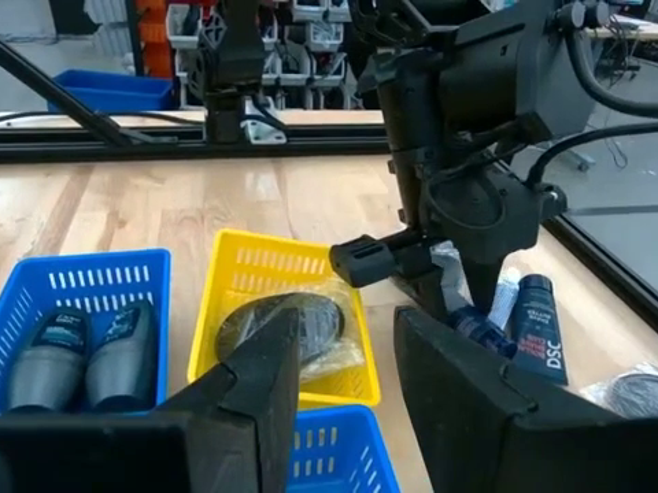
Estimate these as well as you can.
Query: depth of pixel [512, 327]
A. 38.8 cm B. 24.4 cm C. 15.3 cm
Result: A. 38.8 cm
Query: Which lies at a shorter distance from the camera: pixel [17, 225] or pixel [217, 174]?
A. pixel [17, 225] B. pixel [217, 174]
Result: A. pixel [17, 225]
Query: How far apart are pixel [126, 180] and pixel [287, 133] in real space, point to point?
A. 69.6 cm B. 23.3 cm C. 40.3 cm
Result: B. 23.3 cm
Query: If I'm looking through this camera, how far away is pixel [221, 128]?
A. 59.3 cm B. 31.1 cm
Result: A. 59.3 cm
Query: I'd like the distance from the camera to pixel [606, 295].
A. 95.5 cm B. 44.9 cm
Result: B. 44.9 cm
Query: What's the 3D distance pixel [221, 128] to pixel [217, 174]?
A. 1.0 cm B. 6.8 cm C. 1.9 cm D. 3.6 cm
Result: B. 6.8 cm
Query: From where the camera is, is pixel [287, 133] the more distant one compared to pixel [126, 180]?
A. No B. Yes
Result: B. Yes
